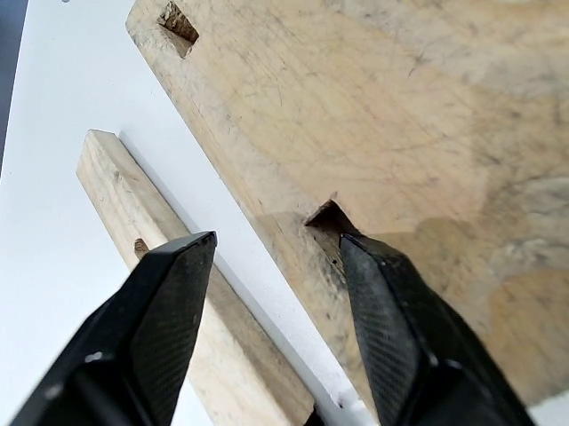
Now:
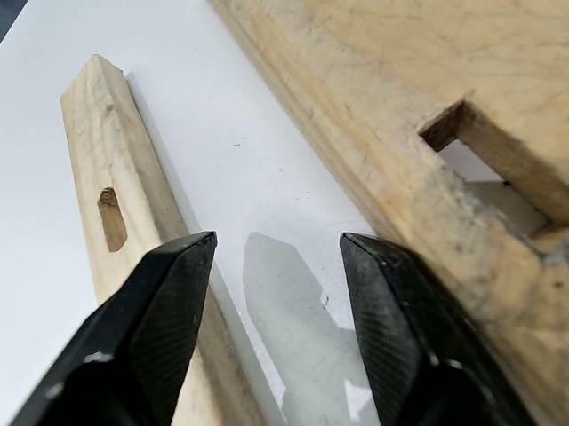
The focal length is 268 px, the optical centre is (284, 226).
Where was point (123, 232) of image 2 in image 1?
hidden
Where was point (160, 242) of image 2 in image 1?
hidden
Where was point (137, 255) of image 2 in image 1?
hidden
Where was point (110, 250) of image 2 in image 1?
hidden
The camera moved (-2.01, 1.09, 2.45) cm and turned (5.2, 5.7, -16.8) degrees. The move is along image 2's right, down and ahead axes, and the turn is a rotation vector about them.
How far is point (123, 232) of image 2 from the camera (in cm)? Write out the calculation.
In image 1: hidden, so can't triangulate
Estimated depth ≈ 11.7 cm
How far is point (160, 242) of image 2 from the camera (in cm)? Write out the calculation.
In image 1: hidden, so can't triangulate
Estimated depth ≈ 10.1 cm
